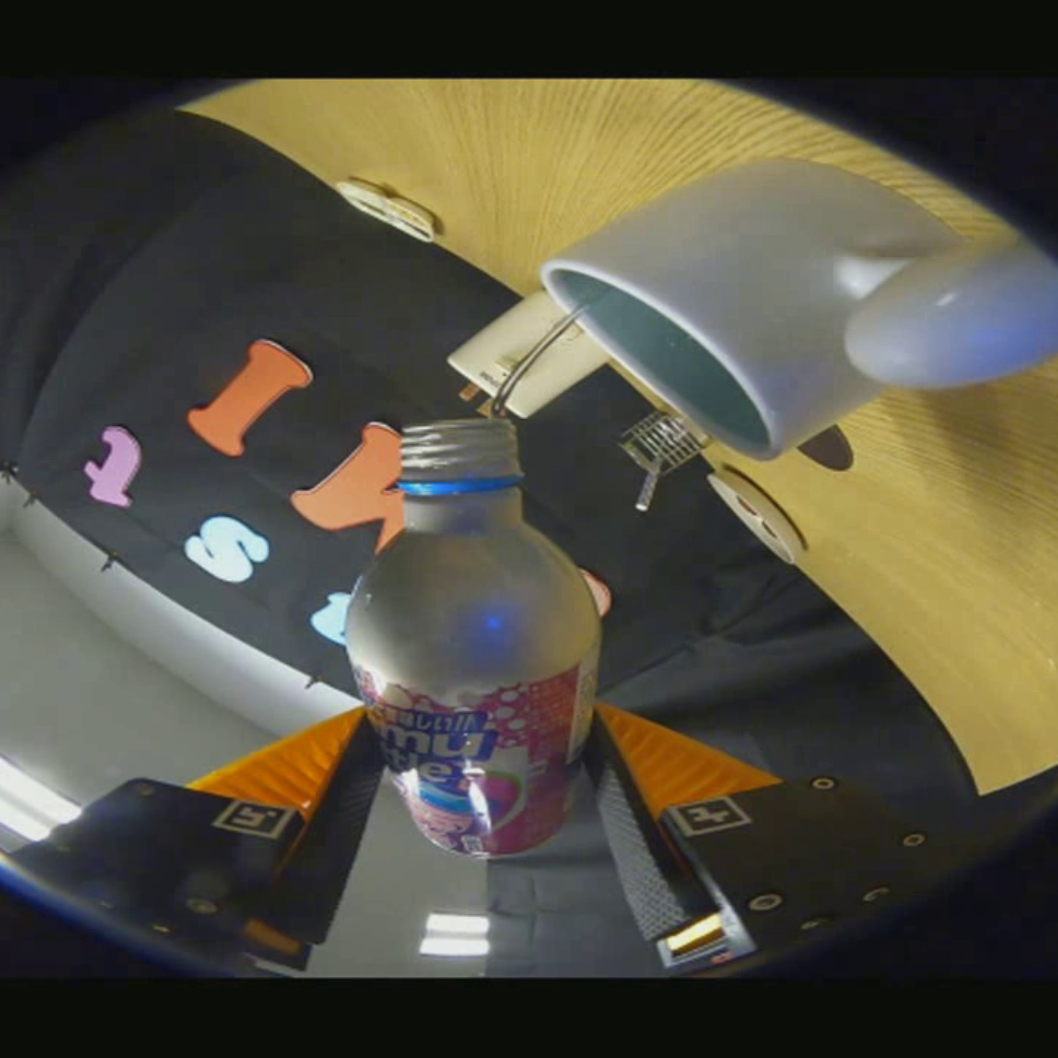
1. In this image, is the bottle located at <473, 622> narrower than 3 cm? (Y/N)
N
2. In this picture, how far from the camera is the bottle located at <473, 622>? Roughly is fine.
10 cm
